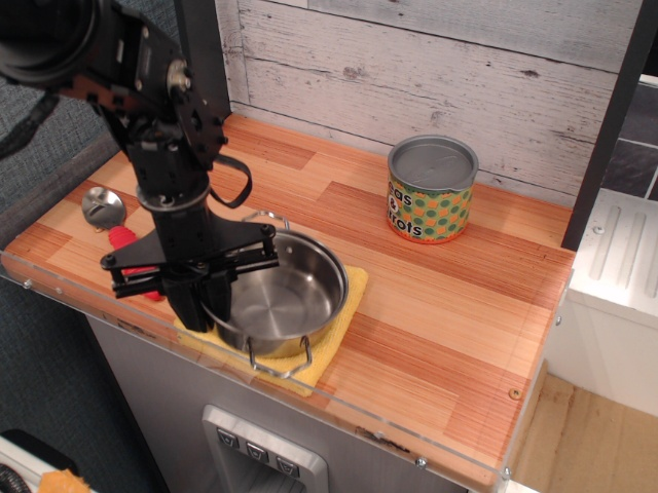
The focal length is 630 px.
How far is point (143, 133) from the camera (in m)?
0.32
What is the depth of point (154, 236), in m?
0.38
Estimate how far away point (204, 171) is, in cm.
33.4
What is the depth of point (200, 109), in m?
0.32
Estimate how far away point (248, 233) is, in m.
0.38
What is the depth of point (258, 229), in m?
0.38
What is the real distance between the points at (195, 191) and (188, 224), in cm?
2.2
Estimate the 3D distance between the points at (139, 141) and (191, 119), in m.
0.03
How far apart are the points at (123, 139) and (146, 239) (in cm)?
7.6
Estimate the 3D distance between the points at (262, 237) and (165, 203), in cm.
6.8
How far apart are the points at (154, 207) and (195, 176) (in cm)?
2.8
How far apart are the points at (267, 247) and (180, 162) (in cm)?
9.2
